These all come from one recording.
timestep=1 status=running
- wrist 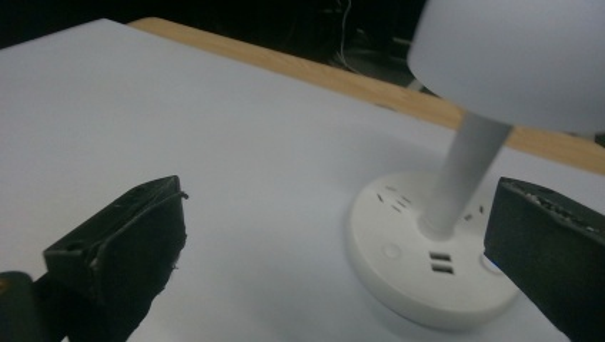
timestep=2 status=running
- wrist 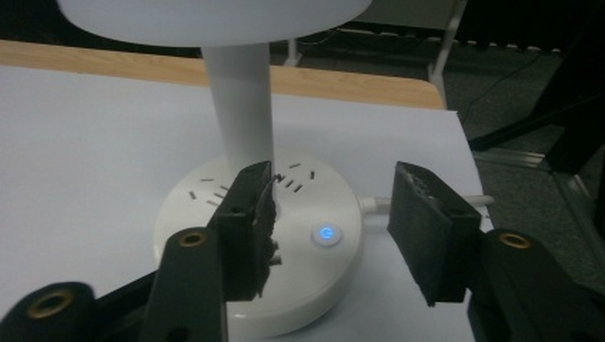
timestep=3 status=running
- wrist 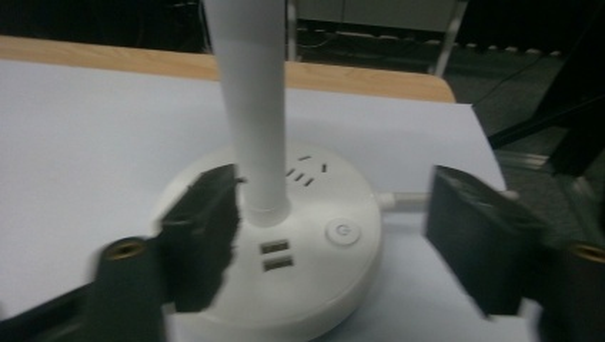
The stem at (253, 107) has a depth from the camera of 10.8 cm.
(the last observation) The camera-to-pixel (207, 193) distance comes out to 8.3 cm.
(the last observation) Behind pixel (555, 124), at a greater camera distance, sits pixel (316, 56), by 67.5 cm.
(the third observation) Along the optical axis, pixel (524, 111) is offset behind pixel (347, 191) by 132.1 cm.
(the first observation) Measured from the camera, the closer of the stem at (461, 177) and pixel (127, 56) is the stem at (461, 177).
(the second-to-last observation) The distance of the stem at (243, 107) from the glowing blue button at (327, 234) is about 8.4 cm.
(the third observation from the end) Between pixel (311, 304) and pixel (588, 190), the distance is 28.1 cm.
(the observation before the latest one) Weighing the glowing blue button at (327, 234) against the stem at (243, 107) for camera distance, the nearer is the stem.
